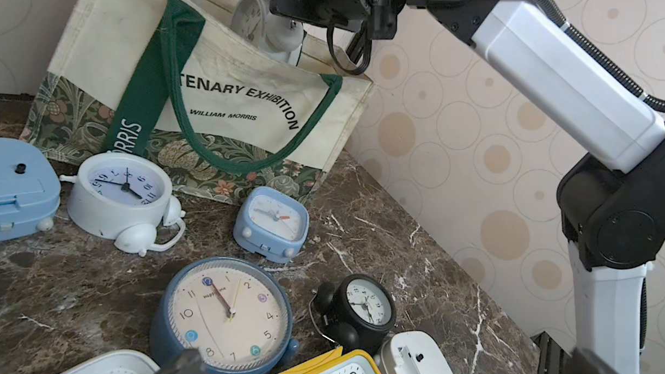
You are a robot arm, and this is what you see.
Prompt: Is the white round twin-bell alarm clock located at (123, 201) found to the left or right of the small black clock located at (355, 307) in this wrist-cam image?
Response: left

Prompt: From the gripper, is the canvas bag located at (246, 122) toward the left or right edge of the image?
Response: left

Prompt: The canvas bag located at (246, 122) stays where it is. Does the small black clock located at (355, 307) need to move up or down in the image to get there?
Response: up

